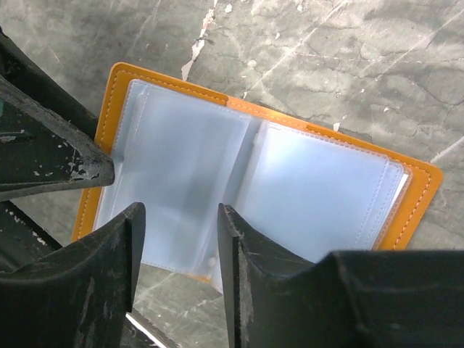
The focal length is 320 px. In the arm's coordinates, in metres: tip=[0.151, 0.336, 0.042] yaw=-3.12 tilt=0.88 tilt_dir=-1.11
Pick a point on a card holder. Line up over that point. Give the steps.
Card holder: at (203, 156)
Going straight down, the gripper lands at: (200, 203)
Error right in the picture ~ 0.003 m
Error up in the picture ~ 0.026 m
Picture right, in the arm's axes = (cos(yaw), sin(yaw)) = (cos(-3.12), sin(-3.12)) = (-1.000, -0.022)
Picture up, in the arm's axes = (-sin(yaw), cos(yaw)) = (0.022, -1.000)
Move = error right * picture right + error up * picture up = 0.003 * (-1.000, -0.022) + 0.026 * (0.022, -1.000) = (-0.002, -0.026) m
Target = tip + move = (0.151, 0.336) + (-0.002, -0.026) = (0.149, 0.310) m
Distance to move = sqrt((-0.002)**2 + (-0.026)**2) = 0.026 m
Lined up before moving (within 0.02 m)? 0.026 >= 0.02, so no
